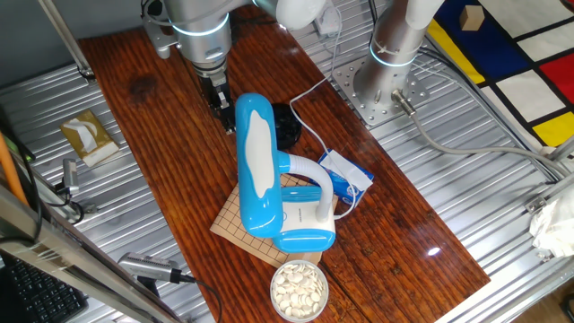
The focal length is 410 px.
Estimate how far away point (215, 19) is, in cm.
66.7
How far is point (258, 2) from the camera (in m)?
0.648
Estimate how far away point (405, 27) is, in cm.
96.0
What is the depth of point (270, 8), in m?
0.633
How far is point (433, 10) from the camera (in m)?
0.929
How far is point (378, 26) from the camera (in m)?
1.036
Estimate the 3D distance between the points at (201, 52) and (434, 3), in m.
0.532
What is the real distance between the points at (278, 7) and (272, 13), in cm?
2.4
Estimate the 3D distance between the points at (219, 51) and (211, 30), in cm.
5.1
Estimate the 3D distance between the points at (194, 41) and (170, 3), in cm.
8.0
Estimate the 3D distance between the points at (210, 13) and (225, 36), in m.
0.072
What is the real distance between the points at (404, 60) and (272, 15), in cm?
52.6
